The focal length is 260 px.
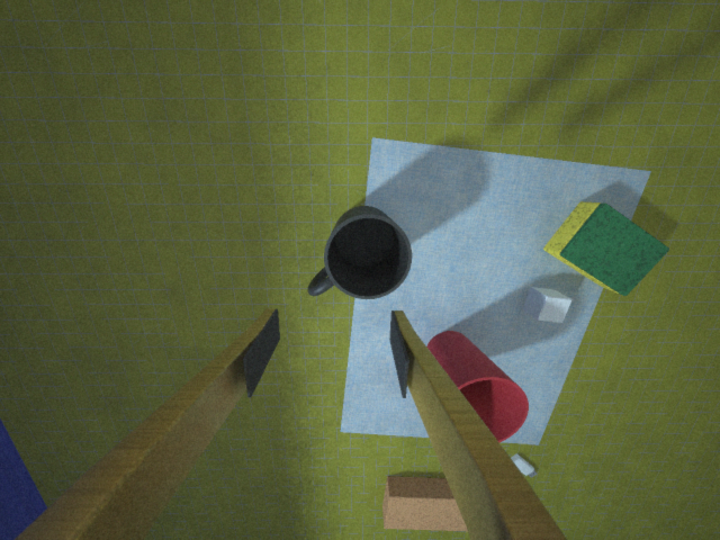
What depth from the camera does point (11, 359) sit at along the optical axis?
0.35 meters

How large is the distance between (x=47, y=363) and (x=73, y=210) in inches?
8.81

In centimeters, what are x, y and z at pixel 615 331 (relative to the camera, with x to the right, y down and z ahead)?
(34.4, 8.2, 35.4)

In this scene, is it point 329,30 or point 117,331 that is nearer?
point 329,30

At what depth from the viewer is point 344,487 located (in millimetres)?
435

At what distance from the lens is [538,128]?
278 mm

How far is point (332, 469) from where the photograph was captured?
422 mm

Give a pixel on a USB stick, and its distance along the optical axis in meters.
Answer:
(523,466), 0.418 meters

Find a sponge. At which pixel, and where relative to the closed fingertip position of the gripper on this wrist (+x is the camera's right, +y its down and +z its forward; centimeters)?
(605, 246), offset (27.8, -5.5, 13.8)

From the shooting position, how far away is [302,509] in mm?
449

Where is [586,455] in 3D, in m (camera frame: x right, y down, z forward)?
(0.364, 0.297, 0.423)

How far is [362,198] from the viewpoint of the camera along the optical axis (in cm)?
29.6

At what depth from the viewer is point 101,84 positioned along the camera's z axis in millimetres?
259

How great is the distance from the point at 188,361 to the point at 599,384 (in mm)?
579

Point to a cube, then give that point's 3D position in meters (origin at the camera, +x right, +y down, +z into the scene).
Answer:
[547,305], at (0.217, 0.041, 0.305)

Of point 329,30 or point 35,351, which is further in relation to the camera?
point 35,351

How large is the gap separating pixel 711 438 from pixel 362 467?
0.55m

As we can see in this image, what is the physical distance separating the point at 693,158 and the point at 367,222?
0.36 meters

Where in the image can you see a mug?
(363, 255)

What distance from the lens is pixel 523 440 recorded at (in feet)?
1.35

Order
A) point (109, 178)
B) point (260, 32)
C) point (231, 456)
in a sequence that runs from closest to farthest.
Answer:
1. point (260, 32)
2. point (109, 178)
3. point (231, 456)

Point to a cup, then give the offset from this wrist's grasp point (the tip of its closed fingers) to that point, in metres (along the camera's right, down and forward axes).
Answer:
(483, 395), offset (0.160, 0.118, 0.166)

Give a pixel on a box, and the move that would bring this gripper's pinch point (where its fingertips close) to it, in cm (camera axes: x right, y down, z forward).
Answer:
(421, 505), offset (10.8, 33.3, 26.0)
